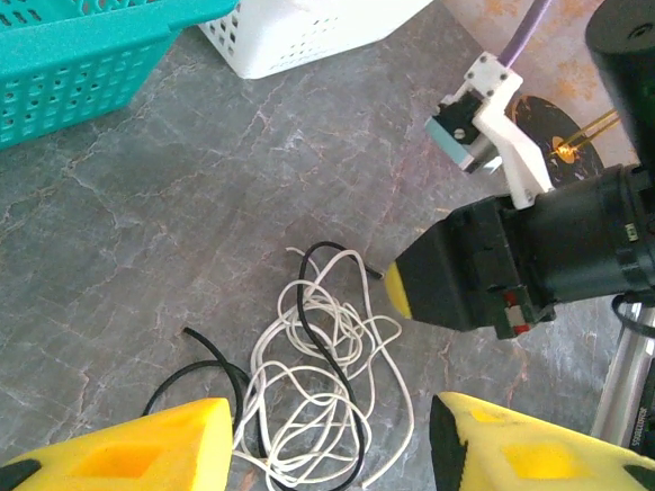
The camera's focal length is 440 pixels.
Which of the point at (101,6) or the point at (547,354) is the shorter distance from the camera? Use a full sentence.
Comparing the point at (101,6) with the point at (547,354), the nearer to the camera is the point at (101,6).

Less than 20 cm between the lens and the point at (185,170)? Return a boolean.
False

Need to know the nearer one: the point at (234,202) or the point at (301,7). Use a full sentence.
Between the point at (234,202) and the point at (301,7), the one more in the foreground is the point at (301,7).

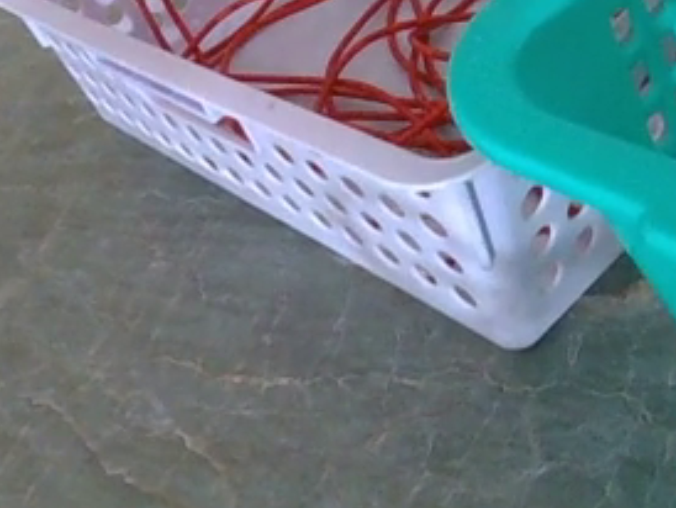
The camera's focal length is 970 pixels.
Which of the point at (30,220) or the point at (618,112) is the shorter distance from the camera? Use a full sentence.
Comparing the point at (30,220) with the point at (618,112), the nearer to the camera is the point at (618,112).

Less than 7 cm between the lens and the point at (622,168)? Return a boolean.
False

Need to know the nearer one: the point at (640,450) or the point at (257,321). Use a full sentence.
Between the point at (640,450) and the point at (257,321), the one more in the foreground is the point at (640,450).

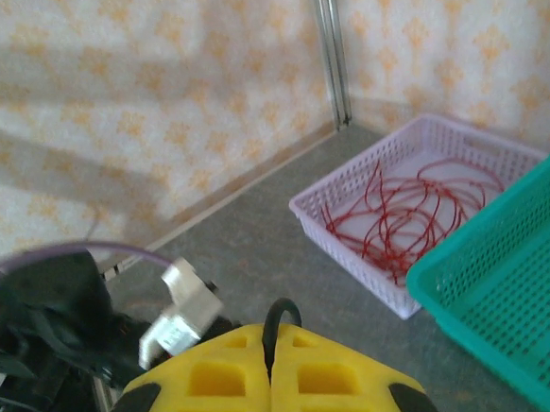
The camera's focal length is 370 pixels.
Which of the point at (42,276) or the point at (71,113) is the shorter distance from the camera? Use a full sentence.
Comparing the point at (42,276) with the point at (71,113), the nearer to the camera is the point at (42,276).

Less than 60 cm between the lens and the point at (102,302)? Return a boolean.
True

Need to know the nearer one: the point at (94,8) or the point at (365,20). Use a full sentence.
Between the point at (94,8) and the point at (365,20), the one more in the foreground is the point at (94,8).

